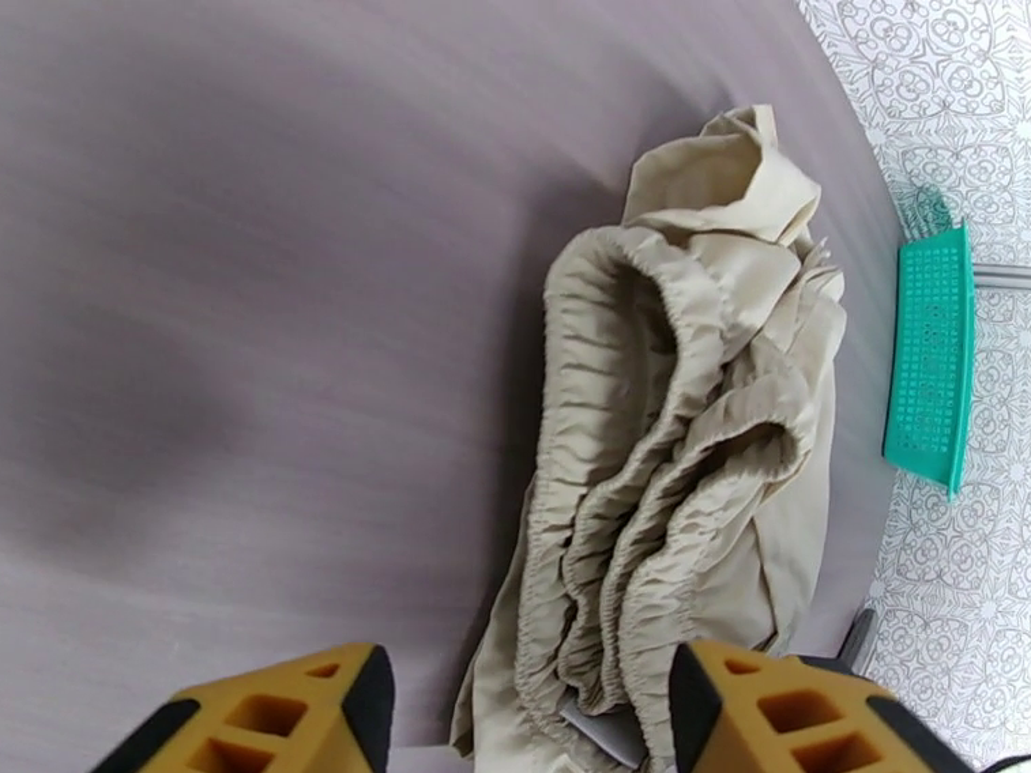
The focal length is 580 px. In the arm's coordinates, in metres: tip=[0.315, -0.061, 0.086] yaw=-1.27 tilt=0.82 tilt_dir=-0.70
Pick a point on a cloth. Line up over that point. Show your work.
Cloth: at (673, 515)
Spot straight below the gripper: (327, 565)
Offset right in the image ≈ 0.088 m
Offset up in the image ≈ 0.009 m
Image right, in the arm's axes = (cos(yaw), sin(yaw)) = (cos(-1.27), sin(-1.27)) = (0.296, -0.955)
Image up, in the arm's axes = (-sin(yaw), cos(yaw)) = (0.955, 0.296)
Move = offset right × image right + offset up × image up = 0.088 × (0.296, -0.955) + 0.009 × (0.955, 0.296) = (0.035, -0.081) m
Target = tip + move = (0.315, -0.061) + (0.035, -0.081) = (0.350, -0.142) m
Length of the move = √(0.035² + (-0.081)²) = 0.088 m
Lined up before moving (within 0.02 m)? 0.088 ≥ 0.02, so no
